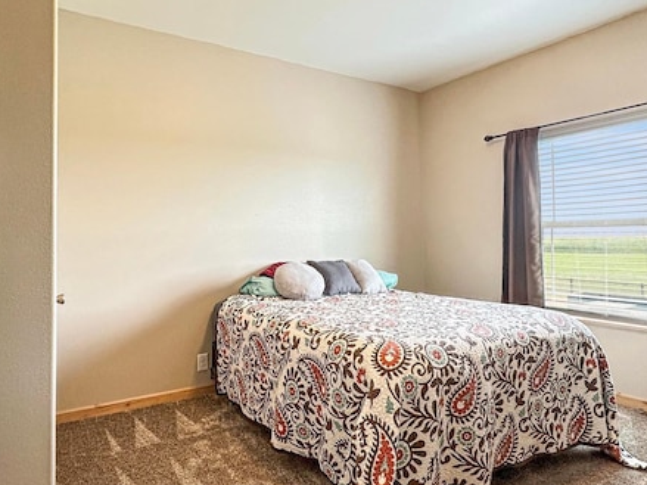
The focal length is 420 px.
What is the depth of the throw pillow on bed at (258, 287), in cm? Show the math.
Opposite edges: (238, 290), (276, 290)
Actual size: about 26.7 cm
Size in the image = 276 - 238 = 38 px
Distance from the camera = focal length * actual size / size in the image = 420 * 26.7 / 38 = 295.1 cm
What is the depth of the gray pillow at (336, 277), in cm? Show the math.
Opposite edges: (306, 262), (360, 293)
Actual size: about 46.4 cm
Size in the image = sqrt((360 - 306)^2 + (293 - 262)^2) = 62 px
Distance from the camera = focal length * actual size / size in the image = 420 * 46.4 / 62 = 314.3 cm
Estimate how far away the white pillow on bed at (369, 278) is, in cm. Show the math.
Opposite edges: (358, 259), (376, 293)
Actual size: about 30.0 cm
Size in the image = sqrt((376 - 358)^2 + (293 - 259)^2) = 38 px
Distance from the camera = focal length * actual size / size in the image = 420 * 30.0 / 38 = 331.6 cm
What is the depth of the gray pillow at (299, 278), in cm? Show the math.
Opposite edges: (273, 281), (324, 281)
Actual size: about 35.7 cm
Size in the image = 324 - 273 = 51 px
Distance from the camera = focal length * actual size / size in the image = 420 * 35.7 / 51 = 294.0 cm
